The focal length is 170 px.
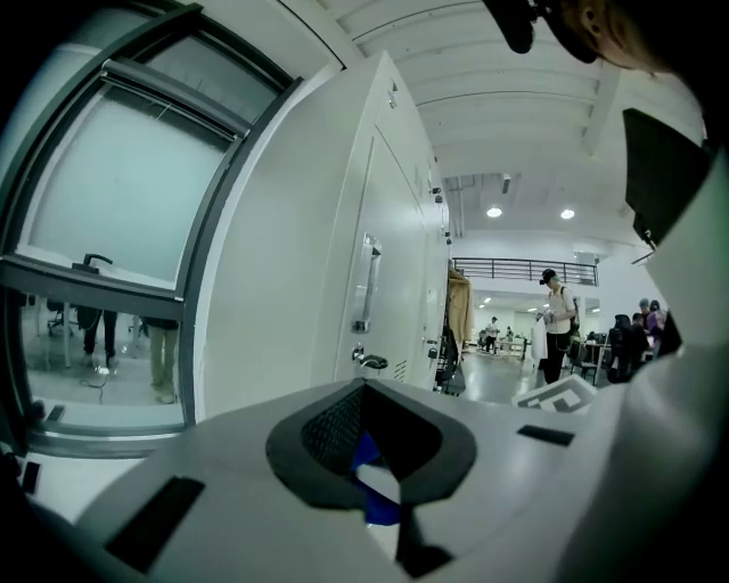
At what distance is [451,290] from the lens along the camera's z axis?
1718 mm

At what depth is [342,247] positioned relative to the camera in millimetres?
152

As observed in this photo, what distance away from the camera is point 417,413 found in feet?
0.211

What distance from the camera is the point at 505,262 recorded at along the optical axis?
4.340 m

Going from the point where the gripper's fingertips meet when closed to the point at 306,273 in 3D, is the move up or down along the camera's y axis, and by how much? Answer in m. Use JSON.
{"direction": "up", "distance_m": 0.070}

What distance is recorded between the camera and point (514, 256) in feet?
13.757

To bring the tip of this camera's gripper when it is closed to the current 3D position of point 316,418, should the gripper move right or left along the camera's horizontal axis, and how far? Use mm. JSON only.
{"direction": "left", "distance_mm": 28}

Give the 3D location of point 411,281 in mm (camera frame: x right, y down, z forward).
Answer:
(97, -22, 331)

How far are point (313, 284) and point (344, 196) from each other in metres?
0.088

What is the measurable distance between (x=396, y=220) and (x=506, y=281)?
18.646 feet

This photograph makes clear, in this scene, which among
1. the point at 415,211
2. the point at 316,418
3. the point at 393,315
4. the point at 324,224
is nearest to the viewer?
the point at 316,418

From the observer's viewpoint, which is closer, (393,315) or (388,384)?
(388,384)

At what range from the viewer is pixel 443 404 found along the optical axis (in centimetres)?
7.1

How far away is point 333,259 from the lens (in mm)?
142

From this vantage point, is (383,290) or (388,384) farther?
(383,290)

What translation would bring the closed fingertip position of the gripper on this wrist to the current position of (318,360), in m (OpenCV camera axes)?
(-0.044, 0.002, 0.023)

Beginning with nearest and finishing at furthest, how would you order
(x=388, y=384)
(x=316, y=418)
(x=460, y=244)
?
(x=316, y=418) → (x=388, y=384) → (x=460, y=244)

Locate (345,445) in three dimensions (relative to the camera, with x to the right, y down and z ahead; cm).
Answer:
(-0.9, 8.6, 7.8)

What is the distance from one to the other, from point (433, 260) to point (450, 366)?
143.5cm

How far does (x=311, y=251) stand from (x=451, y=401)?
5.76 inches

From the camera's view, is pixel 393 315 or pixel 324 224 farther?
pixel 393 315

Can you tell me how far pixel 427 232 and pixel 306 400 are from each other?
471 mm

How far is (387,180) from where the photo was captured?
226mm

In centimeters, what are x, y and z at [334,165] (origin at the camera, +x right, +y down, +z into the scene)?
(-3.0, -13.6, 15.8)

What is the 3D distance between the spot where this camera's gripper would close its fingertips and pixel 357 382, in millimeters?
15

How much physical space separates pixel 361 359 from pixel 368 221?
0.153 metres

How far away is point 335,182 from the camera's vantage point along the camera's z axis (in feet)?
0.494
